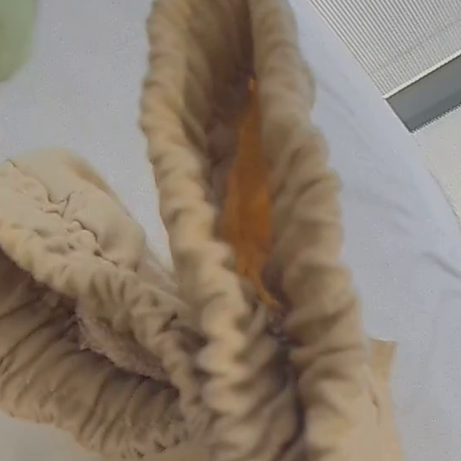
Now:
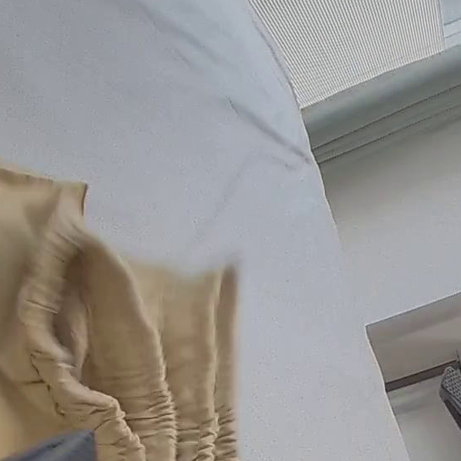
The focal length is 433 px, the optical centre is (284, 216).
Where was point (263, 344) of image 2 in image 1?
[460, 438]
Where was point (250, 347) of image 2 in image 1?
[453, 439]
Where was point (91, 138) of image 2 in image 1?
[374, 305]
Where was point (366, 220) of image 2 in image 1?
out of view
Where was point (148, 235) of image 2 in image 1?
[403, 365]
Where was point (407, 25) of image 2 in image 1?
out of view
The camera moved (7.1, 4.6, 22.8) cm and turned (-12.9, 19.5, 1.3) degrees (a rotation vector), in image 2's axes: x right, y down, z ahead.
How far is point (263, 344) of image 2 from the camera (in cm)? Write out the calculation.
Match in image 1: (460, 438)
Lens distortion: too large to triangulate
Depth by eye ≈ 43.8 cm
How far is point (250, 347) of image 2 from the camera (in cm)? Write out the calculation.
Match in image 1: (453, 439)
Lens distortion: too large to triangulate
Depth by eye ≈ 40.6 cm
